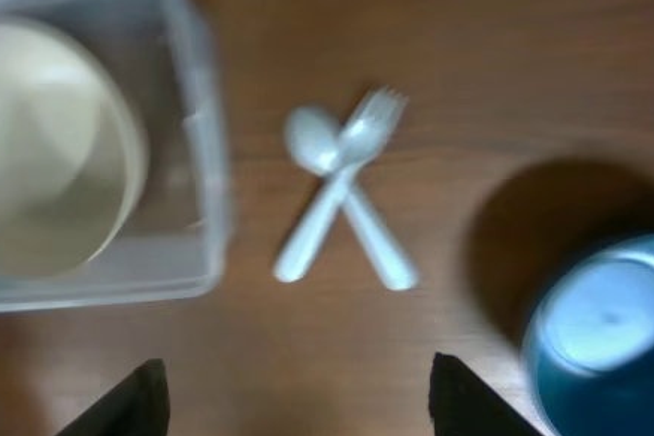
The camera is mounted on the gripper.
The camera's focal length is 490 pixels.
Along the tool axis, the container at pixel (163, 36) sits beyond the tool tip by 29.9 centimeters.
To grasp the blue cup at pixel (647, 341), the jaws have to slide right.
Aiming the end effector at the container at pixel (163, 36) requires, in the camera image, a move up.
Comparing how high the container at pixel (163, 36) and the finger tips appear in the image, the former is higher.
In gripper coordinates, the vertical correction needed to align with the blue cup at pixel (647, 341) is 17.2 centimeters down.
